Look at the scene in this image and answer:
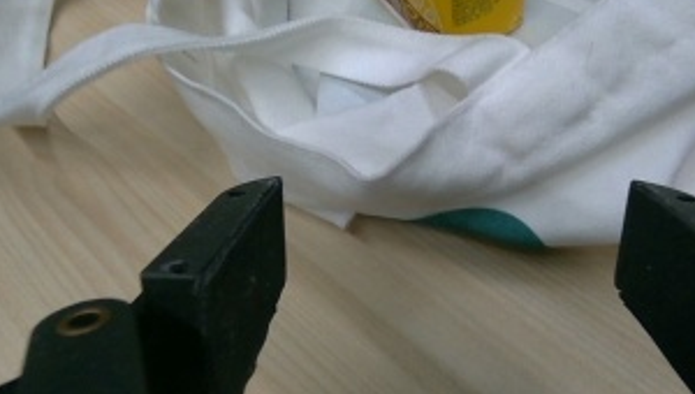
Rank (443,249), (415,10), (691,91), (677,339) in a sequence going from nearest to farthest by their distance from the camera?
(677,339), (691,91), (443,249), (415,10)

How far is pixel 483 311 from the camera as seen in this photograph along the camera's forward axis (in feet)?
0.515

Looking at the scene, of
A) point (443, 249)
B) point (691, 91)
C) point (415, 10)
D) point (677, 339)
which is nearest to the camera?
point (677, 339)

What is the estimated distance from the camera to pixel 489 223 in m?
0.154

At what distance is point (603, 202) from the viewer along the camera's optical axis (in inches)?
5.62

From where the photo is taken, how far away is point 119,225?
19.0 cm

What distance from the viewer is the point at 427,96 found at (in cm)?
15.2

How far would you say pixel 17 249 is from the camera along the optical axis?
0.622 ft

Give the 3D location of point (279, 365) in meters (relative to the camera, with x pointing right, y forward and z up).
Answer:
(-0.020, 0.158, -0.051)

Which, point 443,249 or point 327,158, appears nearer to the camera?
point 327,158

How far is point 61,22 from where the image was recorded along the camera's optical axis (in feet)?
0.853

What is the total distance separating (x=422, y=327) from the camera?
15.7 centimetres

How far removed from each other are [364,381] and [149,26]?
135 millimetres

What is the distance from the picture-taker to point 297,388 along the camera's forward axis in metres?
0.153

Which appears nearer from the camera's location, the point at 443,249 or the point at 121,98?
the point at 443,249

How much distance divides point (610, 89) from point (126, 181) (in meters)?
0.173

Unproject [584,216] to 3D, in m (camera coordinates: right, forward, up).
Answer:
(0.071, 0.144, -0.006)

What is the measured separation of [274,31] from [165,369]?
126 mm

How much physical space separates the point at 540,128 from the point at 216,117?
100 mm

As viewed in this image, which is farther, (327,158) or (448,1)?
(448,1)

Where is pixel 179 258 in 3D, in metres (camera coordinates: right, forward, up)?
(-0.023, 0.072, -0.008)

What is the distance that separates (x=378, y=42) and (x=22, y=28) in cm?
17.8
